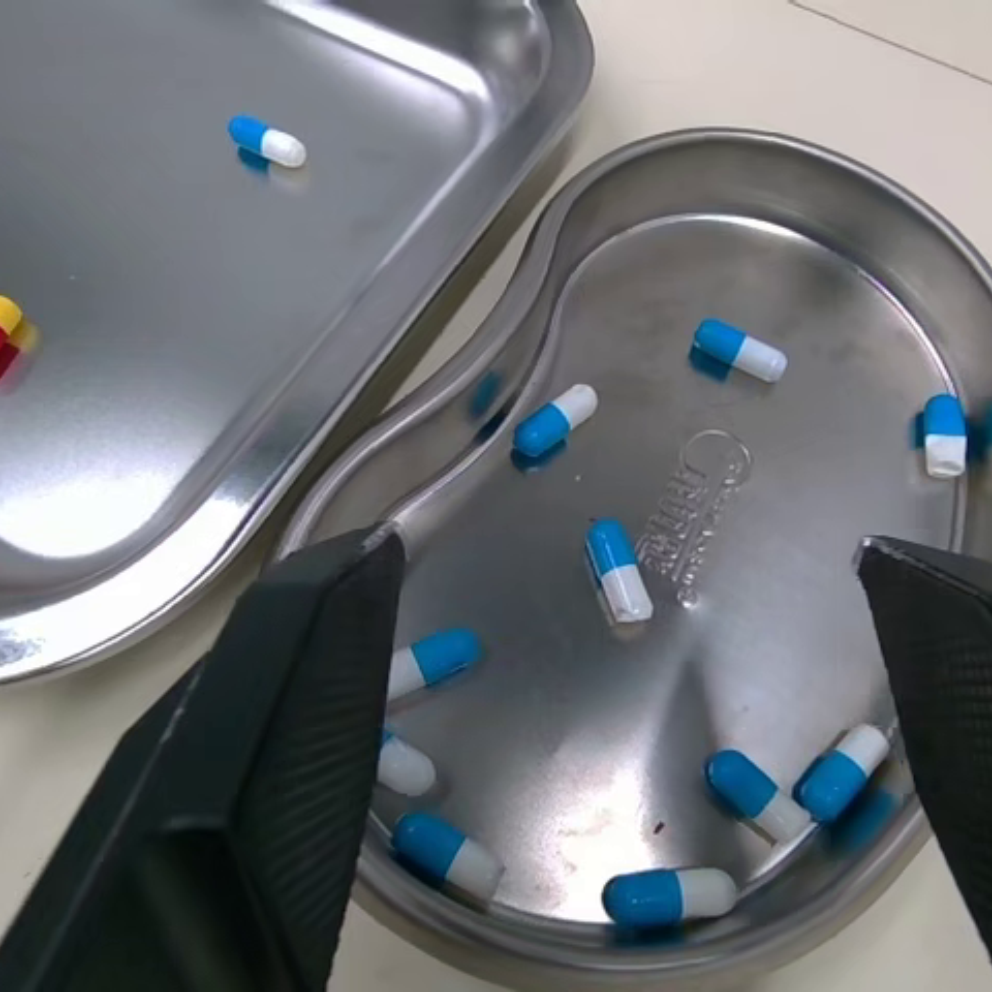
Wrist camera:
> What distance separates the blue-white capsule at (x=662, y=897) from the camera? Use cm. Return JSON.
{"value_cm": 12.7}
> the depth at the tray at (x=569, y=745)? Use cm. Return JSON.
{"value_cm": 14.8}
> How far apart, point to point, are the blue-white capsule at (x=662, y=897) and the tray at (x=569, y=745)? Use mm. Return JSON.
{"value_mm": 31}
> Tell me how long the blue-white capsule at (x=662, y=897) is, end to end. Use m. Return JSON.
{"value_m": 0.022}
